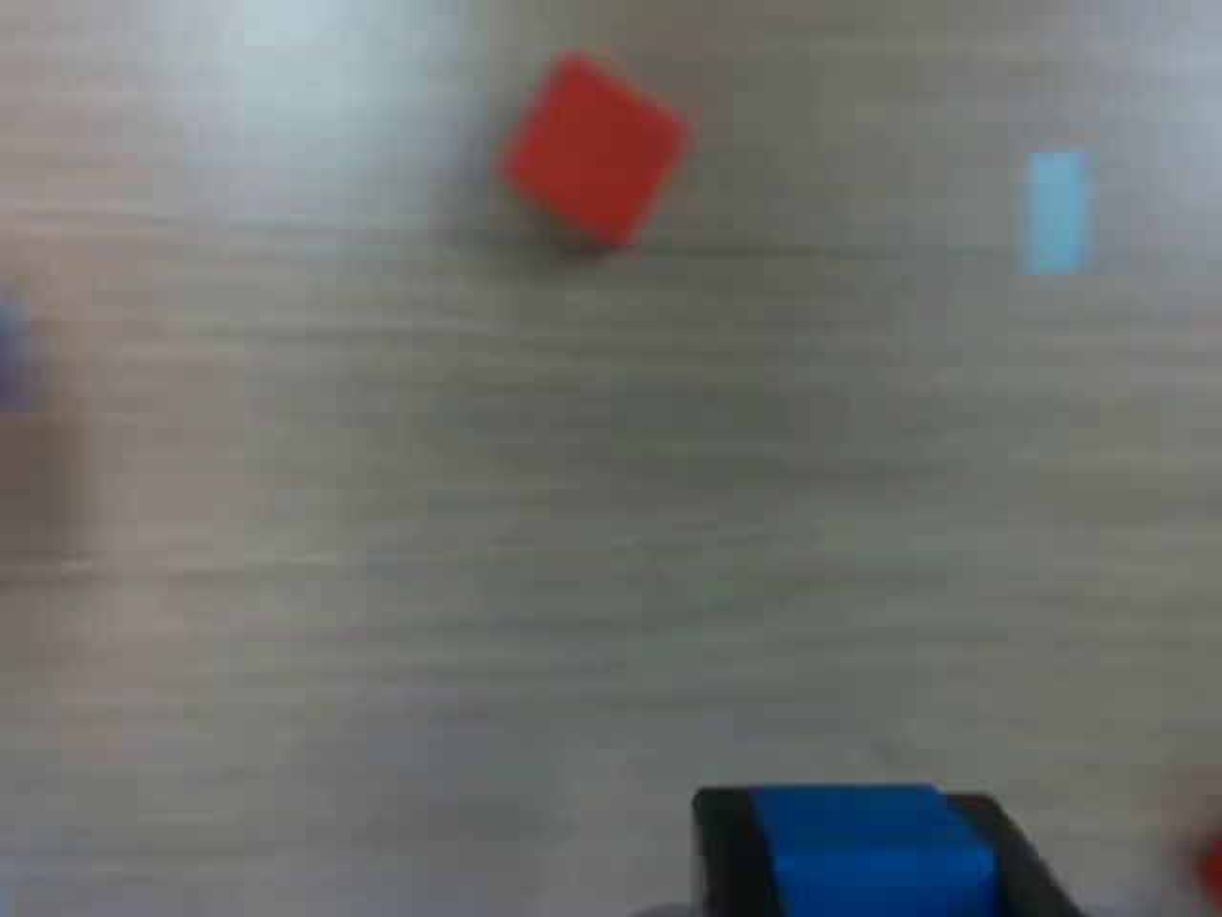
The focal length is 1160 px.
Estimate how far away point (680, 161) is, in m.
0.233
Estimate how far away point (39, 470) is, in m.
0.248
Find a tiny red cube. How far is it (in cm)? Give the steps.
Position in the image: (596, 148)
Edge pixels: (531, 113), (658, 187)
Size in pixels = √((658 − 531)² + (187 − 113)²) = 147 px
Actual size ≈ 2.6 cm
Depth = focal length × actual size ÷ size in pixels = 1160 × 2.6 ÷ 147 = 20.5 cm
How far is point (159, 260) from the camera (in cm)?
23.9
